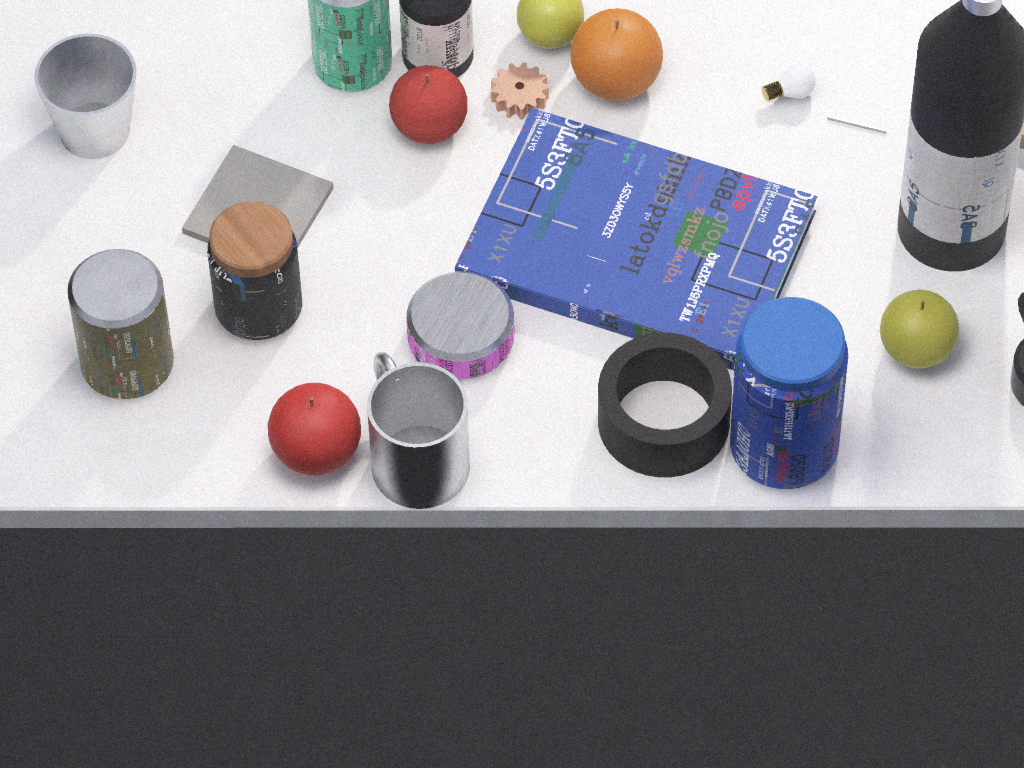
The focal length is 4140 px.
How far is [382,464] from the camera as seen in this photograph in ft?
10.43

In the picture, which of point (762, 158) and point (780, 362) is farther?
point (762, 158)

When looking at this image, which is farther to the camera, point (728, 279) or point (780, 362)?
point (728, 279)

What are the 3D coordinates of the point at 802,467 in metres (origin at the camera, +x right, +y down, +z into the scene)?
(0.223, 0.064, 3.186)

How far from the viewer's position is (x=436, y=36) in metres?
3.38

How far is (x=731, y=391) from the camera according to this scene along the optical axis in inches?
126.37

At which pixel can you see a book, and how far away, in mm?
[635, 234], 3324 mm

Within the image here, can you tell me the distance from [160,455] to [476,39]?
0.48 metres

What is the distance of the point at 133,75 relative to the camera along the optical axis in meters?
3.35

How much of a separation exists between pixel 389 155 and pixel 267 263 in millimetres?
223

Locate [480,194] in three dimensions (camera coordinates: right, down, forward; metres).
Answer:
(-0.026, -0.154, 3.373)

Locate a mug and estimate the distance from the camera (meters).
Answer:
[417,433], 3.244 meters

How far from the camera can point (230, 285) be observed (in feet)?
10.61

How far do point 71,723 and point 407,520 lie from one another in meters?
0.81

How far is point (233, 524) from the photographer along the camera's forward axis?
323.3 centimetres

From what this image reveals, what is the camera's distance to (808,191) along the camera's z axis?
3.37m

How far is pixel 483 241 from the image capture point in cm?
332.2

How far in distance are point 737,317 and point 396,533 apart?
0.84m
